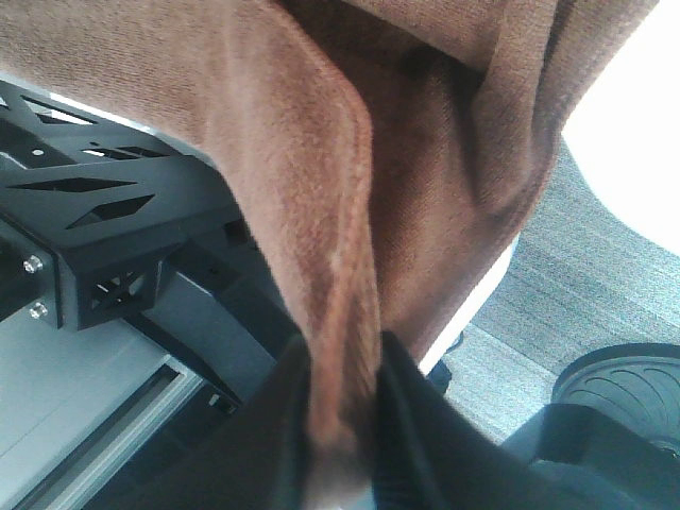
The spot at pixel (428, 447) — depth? 7.4 centimeters
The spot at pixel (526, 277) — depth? 86.4 centimeters
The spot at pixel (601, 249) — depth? 78.3 centimeters
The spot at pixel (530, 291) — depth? 87.2 centimeters
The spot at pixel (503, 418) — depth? 103.7 centimeters
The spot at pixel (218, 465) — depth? 6.9 centimeters
